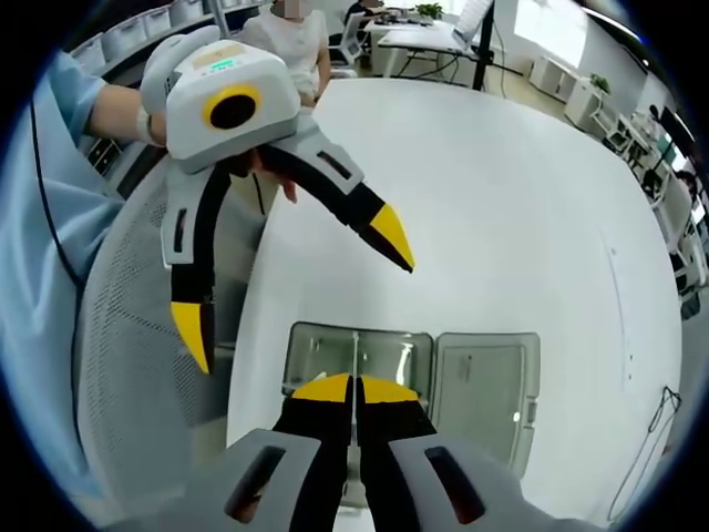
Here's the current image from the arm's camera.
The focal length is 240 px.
Question: 6 in — is pixel (387, 313) closer than that to the camera?
Answer: No.

Question: Depth estimate for the box @ (315, 329), please. (in inches)
Answer: 7.2 in.

Question: What's the distance from my viewpoint to the lid @ (487, 388)? (in inches)
Answer: 6.6 in.

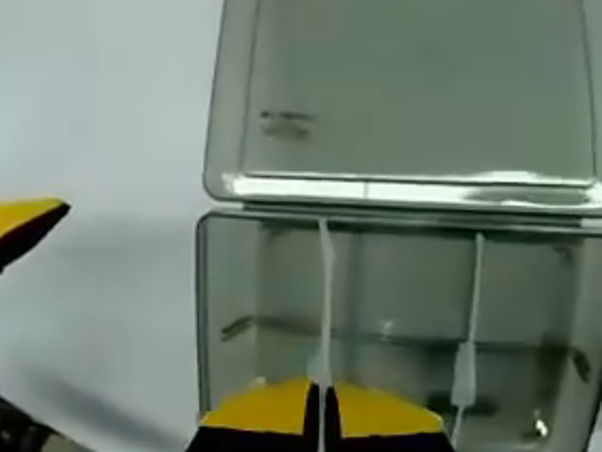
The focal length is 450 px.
Question: 5 in — is the divider @ (322, 303) closer than that to the camera?
Answer: No.

Question: Depth estimate for the box @ (579, 303), please. (in inches)
Answer: 6.6 in.

Question: What's the distance from my viewpoint to pixel (384, 275)? (in inches)
Answer: 7.8 in.

